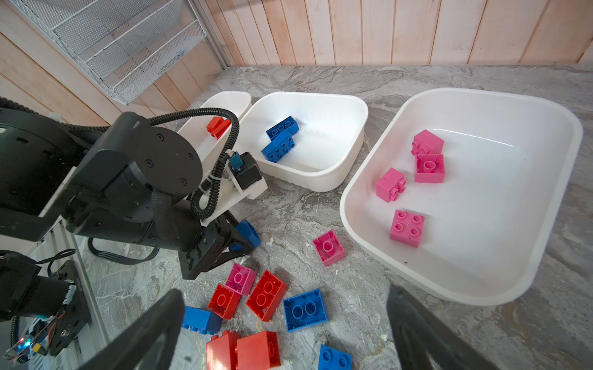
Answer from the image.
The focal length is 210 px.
Which side edge of the image is the blue brick at (305, 314) not nearer to than the pink brick at (406, 226), left or right?
=> right
Which edge of the image, right or left, should be trimmed inward to remove the pink brick at (406, 226) while keeping the blue brick at (305, 314)?
=> right
